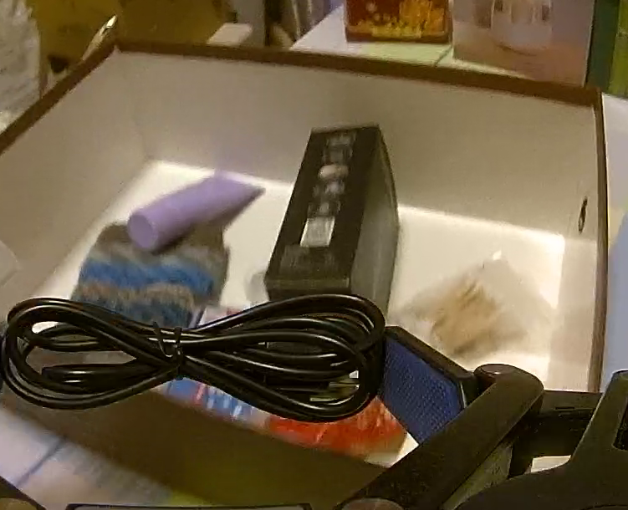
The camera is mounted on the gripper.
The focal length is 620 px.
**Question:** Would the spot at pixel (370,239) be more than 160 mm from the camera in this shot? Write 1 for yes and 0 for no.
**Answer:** 1

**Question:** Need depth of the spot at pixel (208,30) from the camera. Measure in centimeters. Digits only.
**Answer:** 135.8

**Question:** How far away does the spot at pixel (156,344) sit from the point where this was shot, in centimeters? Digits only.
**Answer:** 13.4

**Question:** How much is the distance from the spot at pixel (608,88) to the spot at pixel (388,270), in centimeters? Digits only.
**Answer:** 30.5

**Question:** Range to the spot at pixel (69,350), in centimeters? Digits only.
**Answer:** 13.3

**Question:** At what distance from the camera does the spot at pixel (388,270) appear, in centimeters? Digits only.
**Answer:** 37.6

